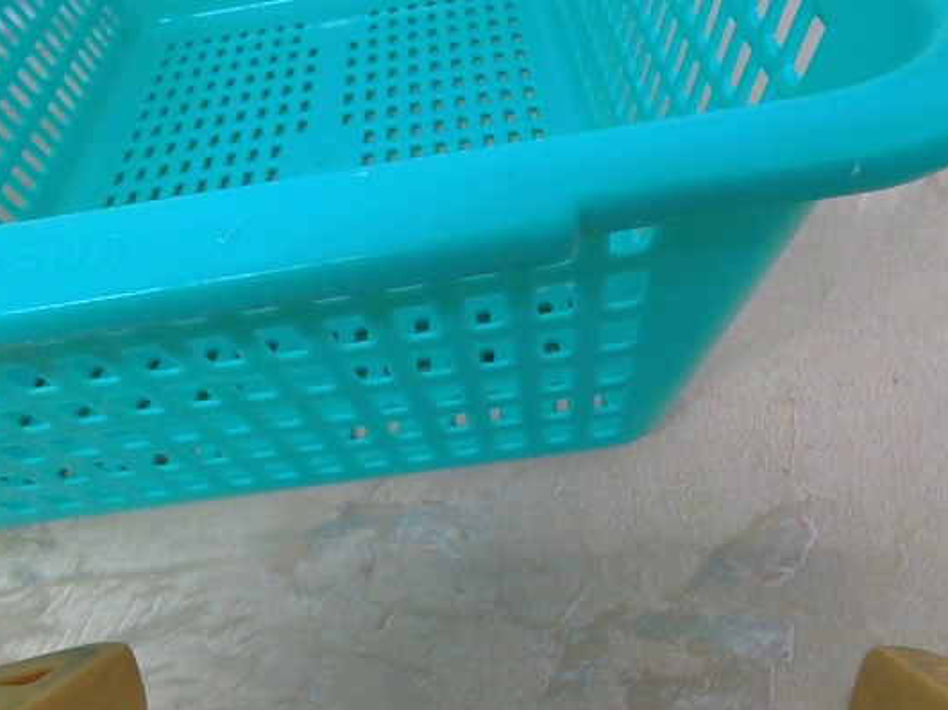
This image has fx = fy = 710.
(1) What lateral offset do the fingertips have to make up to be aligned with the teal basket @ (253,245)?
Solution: left 2.6 cm
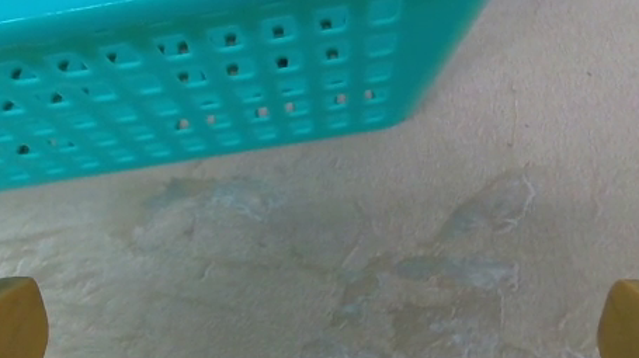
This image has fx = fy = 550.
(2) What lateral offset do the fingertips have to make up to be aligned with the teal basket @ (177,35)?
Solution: left 2.7 cm
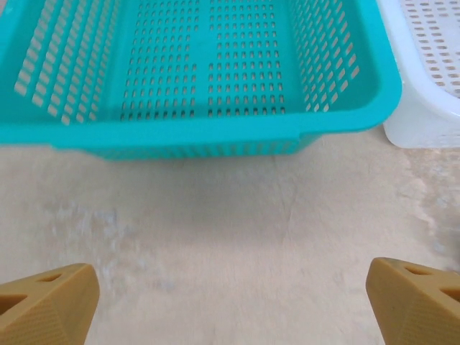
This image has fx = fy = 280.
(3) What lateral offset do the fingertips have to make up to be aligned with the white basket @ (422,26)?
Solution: right 21.2 cm
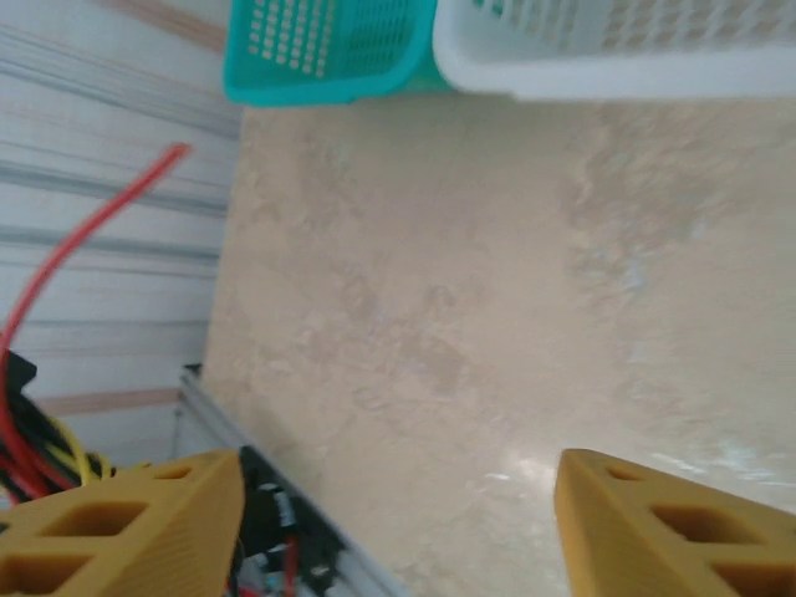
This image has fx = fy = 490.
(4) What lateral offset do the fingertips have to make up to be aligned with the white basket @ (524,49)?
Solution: right 7.2 cm
